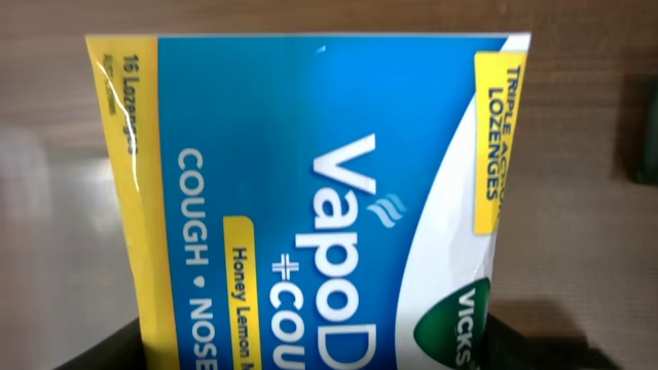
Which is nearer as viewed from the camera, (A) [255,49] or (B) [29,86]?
(A) [255,49]

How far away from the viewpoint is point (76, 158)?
24.6 centimetres

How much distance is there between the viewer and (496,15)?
7.97 inches

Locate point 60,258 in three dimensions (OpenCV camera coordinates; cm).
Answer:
(-20.6, 5.8, 25.5)

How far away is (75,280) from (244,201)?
0.277 m

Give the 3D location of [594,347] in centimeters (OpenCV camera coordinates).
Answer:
(17.1, 10.4, 21.0)

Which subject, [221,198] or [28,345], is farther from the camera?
[28,345]

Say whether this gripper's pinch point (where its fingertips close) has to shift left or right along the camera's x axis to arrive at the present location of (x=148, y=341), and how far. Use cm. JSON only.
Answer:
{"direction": "left", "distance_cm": 3.4}

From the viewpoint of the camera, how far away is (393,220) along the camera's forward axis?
5.8 cm

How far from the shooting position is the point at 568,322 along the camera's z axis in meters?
0.211

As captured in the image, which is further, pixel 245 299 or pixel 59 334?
pixel 59 334

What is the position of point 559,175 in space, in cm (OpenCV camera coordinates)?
(14.5, -0.5, 20.5)

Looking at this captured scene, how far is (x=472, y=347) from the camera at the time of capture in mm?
65

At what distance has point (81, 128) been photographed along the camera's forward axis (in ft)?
0.799

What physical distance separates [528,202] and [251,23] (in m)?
0.215

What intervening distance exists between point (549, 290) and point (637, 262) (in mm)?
53

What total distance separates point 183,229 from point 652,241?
0.266 m

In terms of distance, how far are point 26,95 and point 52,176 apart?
0.064m

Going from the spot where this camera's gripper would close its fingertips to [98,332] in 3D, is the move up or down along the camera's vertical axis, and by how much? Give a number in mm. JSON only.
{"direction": "down", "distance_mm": 81}

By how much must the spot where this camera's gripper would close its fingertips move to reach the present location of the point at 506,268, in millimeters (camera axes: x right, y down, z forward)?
(116, 20, 119)

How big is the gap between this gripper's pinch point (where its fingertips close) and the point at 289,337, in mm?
37

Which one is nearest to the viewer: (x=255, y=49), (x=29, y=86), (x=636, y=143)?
(x=255, y=49)

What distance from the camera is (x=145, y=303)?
2.34 inches

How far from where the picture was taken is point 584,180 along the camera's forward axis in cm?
20.3

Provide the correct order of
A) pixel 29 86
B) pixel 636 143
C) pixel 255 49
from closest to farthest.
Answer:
pixel 255 49
pixel 636 143
pixel 29 86

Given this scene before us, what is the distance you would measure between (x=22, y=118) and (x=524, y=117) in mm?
356

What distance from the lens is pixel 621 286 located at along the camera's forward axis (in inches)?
8.07
